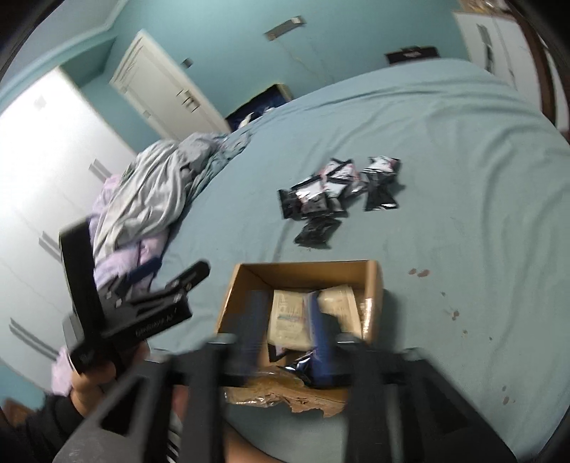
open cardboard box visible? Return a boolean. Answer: True
